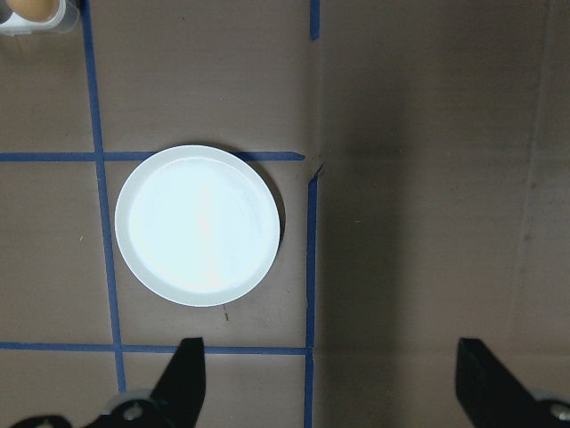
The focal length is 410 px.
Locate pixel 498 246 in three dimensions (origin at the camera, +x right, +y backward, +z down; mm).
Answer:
(234, -460, 36)

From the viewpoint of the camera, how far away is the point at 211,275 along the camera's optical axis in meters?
0.477

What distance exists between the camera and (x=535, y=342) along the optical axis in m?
0.483

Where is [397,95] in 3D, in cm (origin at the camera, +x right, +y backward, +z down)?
(11.3, -43.0, -12.4)

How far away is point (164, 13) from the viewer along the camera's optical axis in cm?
42.1

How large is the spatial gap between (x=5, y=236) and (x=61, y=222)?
0.233 ft

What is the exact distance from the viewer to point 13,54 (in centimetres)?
43.6

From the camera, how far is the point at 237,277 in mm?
476

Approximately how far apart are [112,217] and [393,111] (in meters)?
0.332

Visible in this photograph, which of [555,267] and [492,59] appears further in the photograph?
[555,267]

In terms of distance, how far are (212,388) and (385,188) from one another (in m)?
0.322

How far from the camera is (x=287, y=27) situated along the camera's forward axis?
41.9 cm

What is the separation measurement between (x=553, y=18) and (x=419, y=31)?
13.2cm

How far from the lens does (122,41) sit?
0.429m

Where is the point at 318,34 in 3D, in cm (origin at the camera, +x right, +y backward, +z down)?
(3.0, -42.0, -18.3)

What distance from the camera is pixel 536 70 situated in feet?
1.372

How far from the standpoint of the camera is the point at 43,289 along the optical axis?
493mm

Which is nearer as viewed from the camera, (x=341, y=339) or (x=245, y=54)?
(x=245, y=54)

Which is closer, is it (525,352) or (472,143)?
(472,143)

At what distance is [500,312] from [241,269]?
0.996 feet

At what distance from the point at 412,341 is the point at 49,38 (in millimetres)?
524
